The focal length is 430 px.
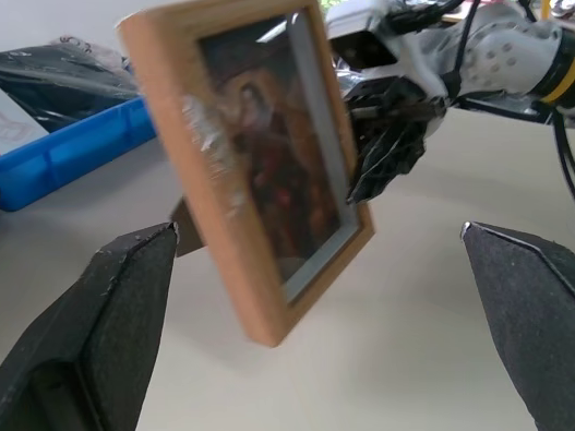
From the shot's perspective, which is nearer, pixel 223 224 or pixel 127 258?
pixel 127 258

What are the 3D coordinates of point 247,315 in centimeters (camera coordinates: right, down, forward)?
(-2.0, 5.1, 21.8)

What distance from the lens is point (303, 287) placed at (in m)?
0.239

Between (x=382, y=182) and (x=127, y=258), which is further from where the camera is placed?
(x=382, y=182)

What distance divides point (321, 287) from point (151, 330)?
6.74 inches

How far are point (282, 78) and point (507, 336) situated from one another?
0.592 ft

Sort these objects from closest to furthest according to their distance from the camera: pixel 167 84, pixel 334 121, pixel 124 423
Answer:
1. pixel 124 423
2. pixel 167 84
3. pixel 334 121

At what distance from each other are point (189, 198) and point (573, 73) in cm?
30.1

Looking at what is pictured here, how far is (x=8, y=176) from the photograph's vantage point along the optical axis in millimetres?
389

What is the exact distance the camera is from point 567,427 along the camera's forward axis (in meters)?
0.067

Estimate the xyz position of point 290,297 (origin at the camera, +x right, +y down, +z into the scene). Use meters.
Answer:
(0.002, 0.044, 0.231)

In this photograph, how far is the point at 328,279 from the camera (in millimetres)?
254

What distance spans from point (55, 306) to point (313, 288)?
186 mm

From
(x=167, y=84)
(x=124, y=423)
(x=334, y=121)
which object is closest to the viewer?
(x=124, y=423)

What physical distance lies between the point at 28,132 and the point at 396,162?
37.9 centimetres

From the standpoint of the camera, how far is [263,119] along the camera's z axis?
0.220 meters

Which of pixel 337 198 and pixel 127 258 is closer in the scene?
pixel 127 258

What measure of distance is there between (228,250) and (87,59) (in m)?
0.497

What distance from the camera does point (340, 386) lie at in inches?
9.98

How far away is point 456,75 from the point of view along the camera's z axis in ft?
1.013

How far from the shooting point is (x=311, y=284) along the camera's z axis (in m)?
0.243

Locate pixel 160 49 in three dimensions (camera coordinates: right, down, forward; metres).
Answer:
(-0.051, -0.067, 0.173)

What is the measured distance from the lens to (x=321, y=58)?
0.813 feet
